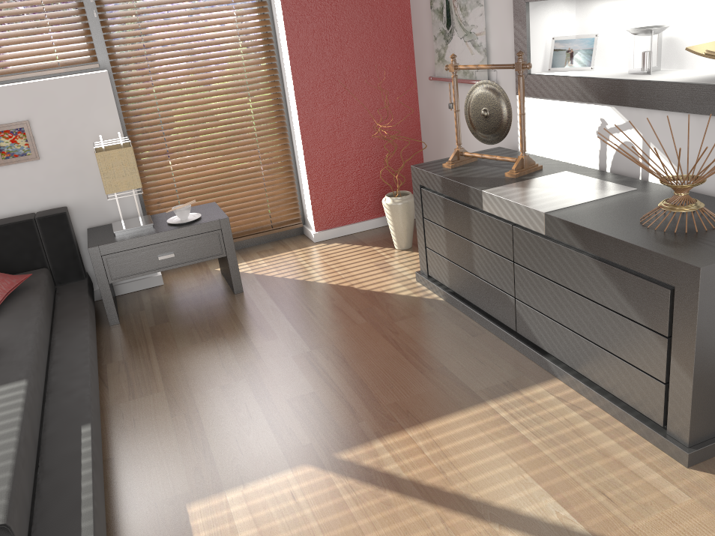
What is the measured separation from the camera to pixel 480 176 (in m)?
2.86

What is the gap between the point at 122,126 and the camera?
12.5ft

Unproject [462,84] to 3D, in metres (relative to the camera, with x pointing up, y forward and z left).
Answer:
(1.01, 3.67, -0.58)

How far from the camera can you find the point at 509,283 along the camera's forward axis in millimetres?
2620

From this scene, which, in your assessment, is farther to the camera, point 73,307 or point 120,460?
point 73,307

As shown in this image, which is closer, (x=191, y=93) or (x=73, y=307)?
(x=73, y=307)

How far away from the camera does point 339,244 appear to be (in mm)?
4141

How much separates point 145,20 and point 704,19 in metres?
2.76

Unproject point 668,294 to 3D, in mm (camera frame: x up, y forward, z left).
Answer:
(-72, 1842, -857)

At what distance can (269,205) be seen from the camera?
167 inches

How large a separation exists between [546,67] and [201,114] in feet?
6.50

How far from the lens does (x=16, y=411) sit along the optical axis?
2.05 m

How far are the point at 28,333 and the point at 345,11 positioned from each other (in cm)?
249

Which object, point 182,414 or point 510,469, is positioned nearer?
point 510,469

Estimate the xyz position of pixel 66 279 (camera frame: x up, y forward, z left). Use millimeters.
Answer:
(-59, 3468, 1526)

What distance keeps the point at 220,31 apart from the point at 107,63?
66 cm

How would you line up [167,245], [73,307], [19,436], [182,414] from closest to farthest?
[19,436] → [182,414] → [73,307] → [167,245]

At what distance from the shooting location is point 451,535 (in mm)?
1771

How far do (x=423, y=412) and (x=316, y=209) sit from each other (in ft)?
6.92

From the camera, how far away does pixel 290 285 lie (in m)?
3.59

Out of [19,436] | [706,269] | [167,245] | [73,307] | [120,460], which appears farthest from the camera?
[167,245]

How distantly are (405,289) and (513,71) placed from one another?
3.86 feet

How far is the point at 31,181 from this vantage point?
3441 millimetres
